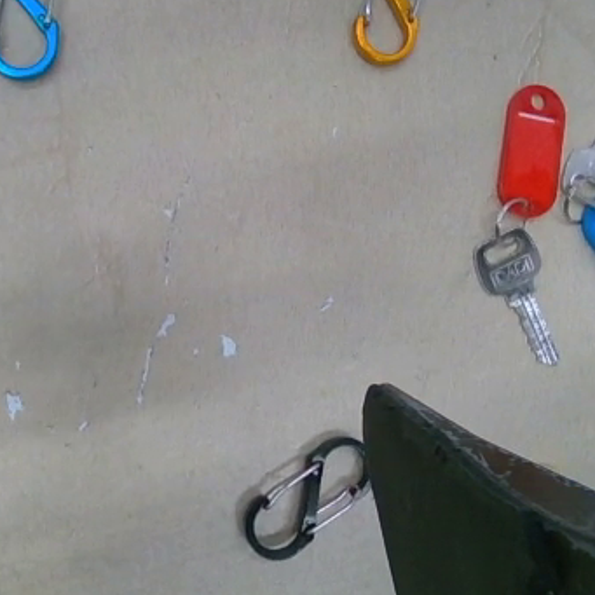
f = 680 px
Fill the blank with left or right so the sentence is correct for the camera view: 'The gripper is not to the ___ of the bare silver key at column 506, row 262.'
Right.
Gust hitting the red-tagged key at column 536, row 114 on its outward-facing side: would it move right or left in the photo?
Left.
